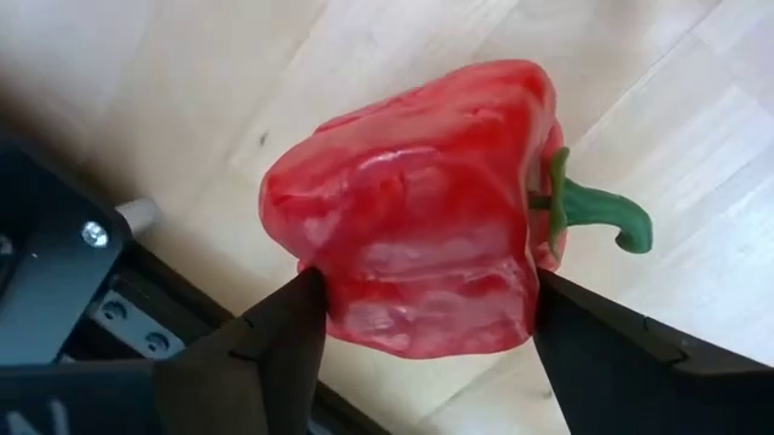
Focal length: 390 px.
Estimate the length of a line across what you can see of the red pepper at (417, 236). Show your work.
Real size ≈ 7.1 cm
Edges: (329, 300), (560, 134)
Apparent size = √((560 - 329)² + (300 - 134)²) = 284 px
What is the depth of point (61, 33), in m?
0.142
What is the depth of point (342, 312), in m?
0.095
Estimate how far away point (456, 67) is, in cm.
12.9
